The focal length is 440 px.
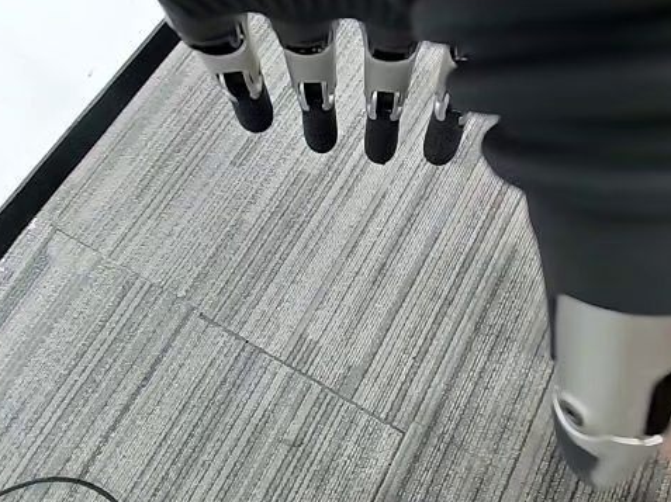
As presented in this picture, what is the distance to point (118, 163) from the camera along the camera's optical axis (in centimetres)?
73.2

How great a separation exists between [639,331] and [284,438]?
0.516m

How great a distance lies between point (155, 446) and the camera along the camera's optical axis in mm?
542

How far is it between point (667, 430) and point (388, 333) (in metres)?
0.484

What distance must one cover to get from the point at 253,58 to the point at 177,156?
61.8 centimetres

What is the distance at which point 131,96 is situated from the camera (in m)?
0.775

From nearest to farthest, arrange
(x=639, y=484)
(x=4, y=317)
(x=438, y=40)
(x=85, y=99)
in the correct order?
(x=438, y=40)
(x=639, y=484)
(x=4, y=317)
(x=85, y=99)

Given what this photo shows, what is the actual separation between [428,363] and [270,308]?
0.708 feet

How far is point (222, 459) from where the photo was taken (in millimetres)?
521

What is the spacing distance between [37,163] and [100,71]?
0.179 meters

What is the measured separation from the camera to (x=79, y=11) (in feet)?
2.267

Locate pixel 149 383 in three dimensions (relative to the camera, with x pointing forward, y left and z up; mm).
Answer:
(574, 239, -172)

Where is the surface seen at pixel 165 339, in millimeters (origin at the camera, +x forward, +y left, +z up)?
(594, 226, -119)

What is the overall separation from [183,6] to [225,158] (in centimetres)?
63.3

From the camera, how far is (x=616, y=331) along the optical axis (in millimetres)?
62

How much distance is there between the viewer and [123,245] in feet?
2.187

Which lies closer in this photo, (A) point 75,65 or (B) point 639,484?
(B) point 639,484

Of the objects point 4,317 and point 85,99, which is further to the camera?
point 85,99

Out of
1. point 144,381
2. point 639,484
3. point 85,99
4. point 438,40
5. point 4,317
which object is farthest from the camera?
point 85,99

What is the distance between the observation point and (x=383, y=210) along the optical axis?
61.3cm

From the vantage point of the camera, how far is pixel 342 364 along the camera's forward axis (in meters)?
0.540

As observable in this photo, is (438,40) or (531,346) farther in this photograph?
(531,346)

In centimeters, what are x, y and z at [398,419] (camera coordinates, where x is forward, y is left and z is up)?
(50.4, -7.5, -19.7)
